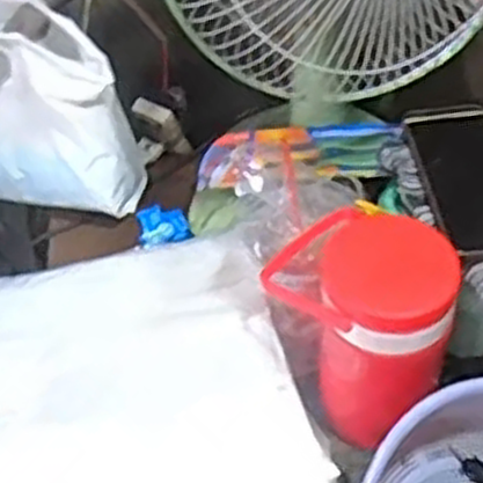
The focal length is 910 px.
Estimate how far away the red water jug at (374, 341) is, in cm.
79.9
